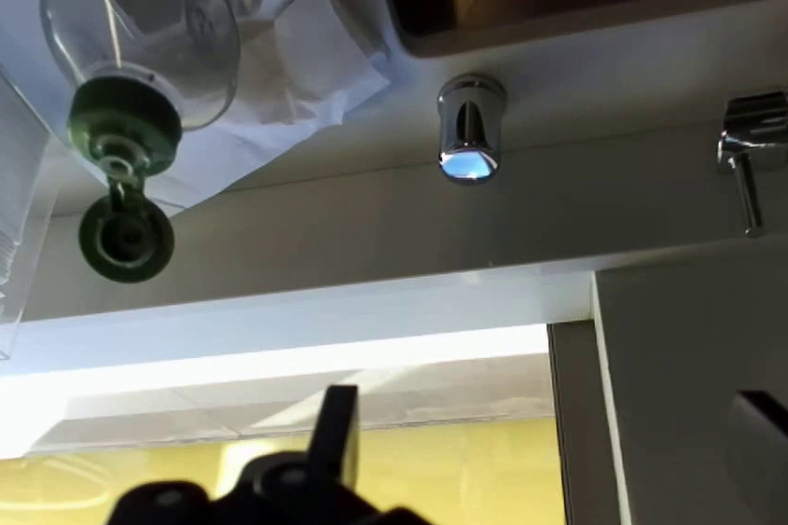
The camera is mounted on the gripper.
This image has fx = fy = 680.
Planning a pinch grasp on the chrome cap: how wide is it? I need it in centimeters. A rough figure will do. Approximately 4cm.
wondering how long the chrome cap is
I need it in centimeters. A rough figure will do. Approximately 7cm.
